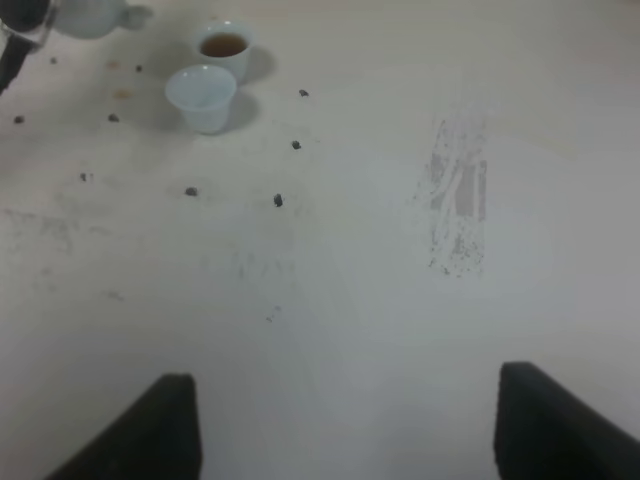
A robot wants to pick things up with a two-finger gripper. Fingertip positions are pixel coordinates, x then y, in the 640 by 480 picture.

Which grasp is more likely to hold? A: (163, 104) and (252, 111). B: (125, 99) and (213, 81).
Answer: A

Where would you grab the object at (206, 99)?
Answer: [[160, 117], [250, 103]]

